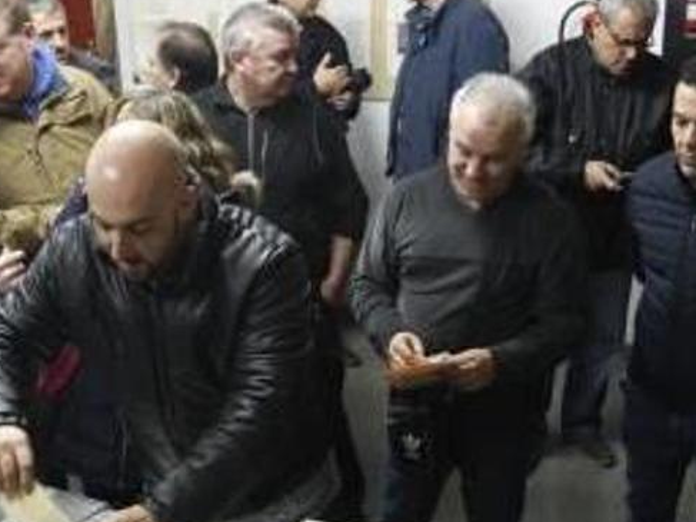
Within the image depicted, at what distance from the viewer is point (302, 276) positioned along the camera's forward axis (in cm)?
185

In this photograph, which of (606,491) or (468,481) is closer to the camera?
(468,481)

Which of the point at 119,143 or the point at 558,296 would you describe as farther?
the point at 558,296

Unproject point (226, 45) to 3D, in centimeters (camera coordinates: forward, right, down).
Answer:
(290, -35, -61)

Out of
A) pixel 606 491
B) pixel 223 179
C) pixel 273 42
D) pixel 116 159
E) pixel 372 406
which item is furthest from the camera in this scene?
pixel 372 406

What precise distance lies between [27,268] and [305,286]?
1.93ft

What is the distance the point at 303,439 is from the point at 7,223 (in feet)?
2.97

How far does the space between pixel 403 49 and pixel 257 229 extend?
2.78 meters

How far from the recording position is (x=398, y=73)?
439 cm

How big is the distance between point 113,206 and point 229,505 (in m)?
0.56

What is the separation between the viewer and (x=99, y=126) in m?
2.58

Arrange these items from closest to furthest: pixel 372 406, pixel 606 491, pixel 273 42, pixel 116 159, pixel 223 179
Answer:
pixel 116 159 < pixel 223 179 < pixel 273 42 < pixel 606 491 < pixel 372 406

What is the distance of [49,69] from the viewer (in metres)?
2.52

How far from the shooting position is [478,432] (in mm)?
2374

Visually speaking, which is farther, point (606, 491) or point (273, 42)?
point (606, 491)

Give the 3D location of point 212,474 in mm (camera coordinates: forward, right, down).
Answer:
(1658, -221, 346)

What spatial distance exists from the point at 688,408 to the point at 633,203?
49 centimetres

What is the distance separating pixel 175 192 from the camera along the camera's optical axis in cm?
171

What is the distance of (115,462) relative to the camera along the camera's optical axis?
210 cm

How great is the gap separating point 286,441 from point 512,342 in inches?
24.7

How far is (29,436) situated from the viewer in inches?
76.7

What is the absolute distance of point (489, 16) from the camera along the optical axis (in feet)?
13.0

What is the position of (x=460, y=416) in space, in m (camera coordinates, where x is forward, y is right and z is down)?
(2.37, 0.26, 0.36)
